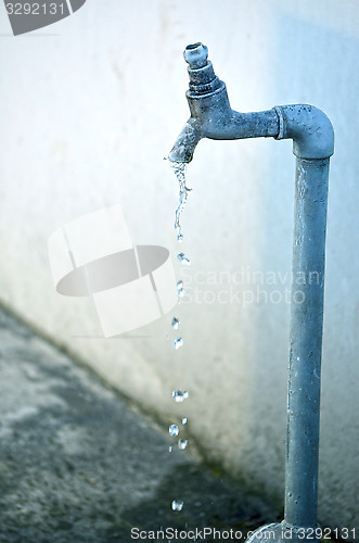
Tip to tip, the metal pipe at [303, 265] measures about 339mm.
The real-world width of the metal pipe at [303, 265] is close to 22mm.
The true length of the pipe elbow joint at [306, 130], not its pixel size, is 47mm.
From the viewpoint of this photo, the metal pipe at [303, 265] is 736mm away.
